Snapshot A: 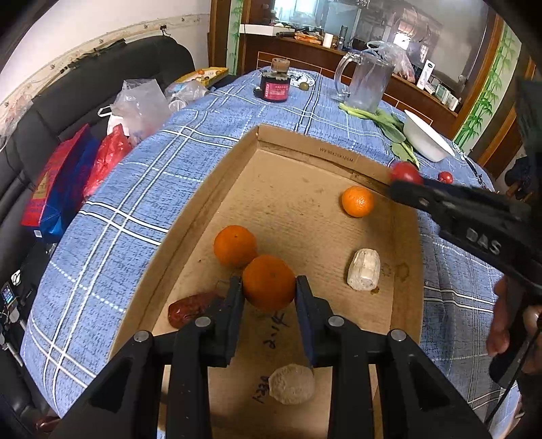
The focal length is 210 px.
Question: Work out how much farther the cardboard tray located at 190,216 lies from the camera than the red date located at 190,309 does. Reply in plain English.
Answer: 3.5 cm more distance.

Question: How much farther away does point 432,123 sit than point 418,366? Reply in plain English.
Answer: About 63.7 cm.

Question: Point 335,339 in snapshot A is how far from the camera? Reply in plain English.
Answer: Depth: 6.9 cm.

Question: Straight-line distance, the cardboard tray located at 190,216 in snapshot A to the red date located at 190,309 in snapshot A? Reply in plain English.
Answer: Somewhere around 7.4 cm.

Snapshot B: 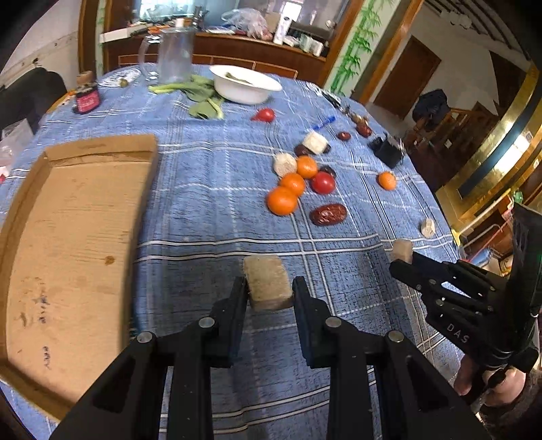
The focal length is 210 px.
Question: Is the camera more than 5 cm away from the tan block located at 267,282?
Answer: yep

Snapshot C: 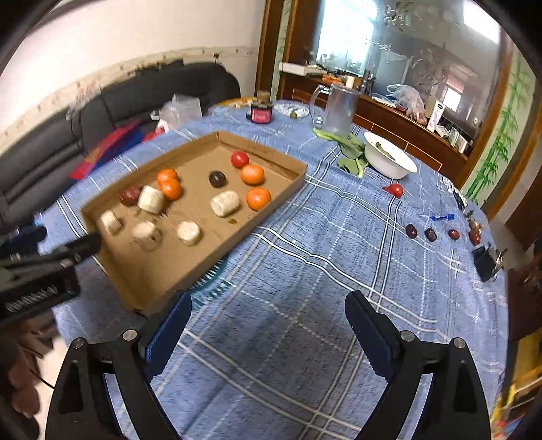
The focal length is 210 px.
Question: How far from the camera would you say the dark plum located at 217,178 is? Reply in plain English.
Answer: About 29.6 cm.

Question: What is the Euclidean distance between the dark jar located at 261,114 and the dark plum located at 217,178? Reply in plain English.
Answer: The distance is about 30.5 cm.

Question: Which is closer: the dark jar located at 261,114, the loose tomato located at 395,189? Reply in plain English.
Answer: It looks like the loose tomato is nearer.

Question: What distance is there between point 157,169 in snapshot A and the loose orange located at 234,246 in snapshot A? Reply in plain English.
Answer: That's roughly 15.2 cm.

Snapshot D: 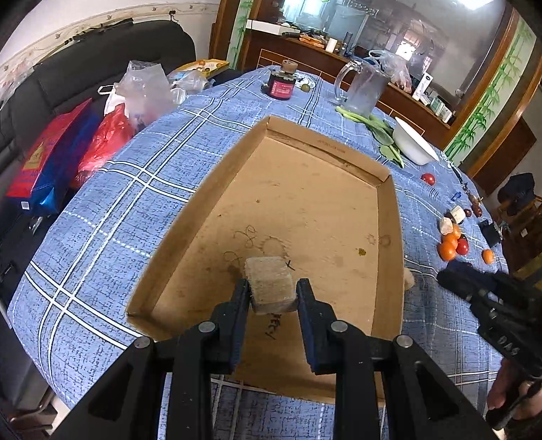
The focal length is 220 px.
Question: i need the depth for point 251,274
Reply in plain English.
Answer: 11.1 cm from the camera.

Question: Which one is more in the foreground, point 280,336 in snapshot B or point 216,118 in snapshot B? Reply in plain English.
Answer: That's point 280,336 in snapshot B.

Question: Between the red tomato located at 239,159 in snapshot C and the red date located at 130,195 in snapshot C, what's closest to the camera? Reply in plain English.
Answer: The red date, by the look of it.

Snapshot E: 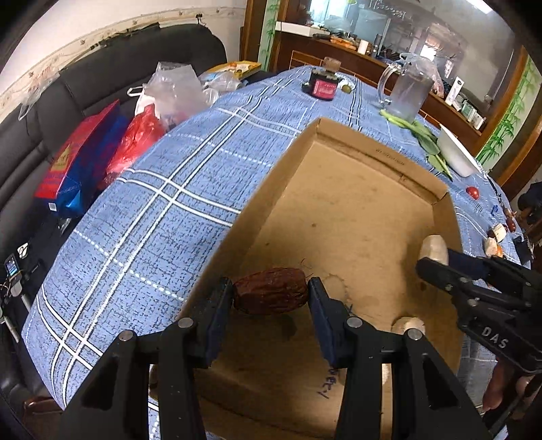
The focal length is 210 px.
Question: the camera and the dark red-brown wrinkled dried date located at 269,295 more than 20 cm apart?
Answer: nope

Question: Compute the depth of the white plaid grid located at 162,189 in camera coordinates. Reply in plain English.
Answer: Close to 17.0 cm.

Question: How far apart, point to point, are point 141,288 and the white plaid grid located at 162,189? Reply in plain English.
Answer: Best guess: 9.0 cm.

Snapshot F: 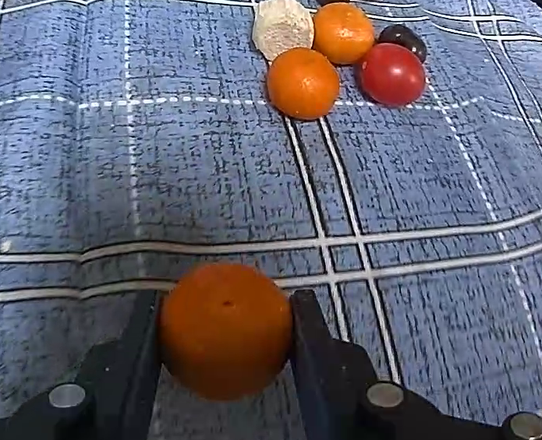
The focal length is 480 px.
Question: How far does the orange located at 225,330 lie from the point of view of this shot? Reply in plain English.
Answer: It's about 10.2 cm away.

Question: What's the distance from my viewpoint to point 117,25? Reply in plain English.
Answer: Estimated at 21.1 cm.

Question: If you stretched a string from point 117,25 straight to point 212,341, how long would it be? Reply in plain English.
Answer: I get 17.5 cm.

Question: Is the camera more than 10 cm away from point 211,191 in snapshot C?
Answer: yep

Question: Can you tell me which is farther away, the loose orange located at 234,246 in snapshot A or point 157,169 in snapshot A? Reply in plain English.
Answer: Point 157,169 in snapshot A, I'd say.

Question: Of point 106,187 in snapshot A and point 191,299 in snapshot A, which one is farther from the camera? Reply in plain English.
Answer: Farther: point 106,187 in snapshot A

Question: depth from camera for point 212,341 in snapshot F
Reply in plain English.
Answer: Depth: 10.1 cm.

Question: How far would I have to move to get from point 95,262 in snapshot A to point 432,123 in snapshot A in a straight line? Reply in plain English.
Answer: It comes to 122.0 cm.

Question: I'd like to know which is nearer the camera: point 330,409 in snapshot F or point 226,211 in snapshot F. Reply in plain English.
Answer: Closer: point 330,409 in snapshot F

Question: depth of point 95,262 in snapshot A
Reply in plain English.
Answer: About 14.3 cm from the camera.

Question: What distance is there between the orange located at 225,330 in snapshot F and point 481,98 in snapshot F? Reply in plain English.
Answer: Somewhere around 21.3 cm.

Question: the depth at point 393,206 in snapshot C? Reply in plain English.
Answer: About 34.2 cm.

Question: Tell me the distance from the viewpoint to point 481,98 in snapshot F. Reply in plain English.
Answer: Close to 24.6 cm.

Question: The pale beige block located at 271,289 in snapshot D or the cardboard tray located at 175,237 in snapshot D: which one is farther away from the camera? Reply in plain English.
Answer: The cardboard tray is more distant.

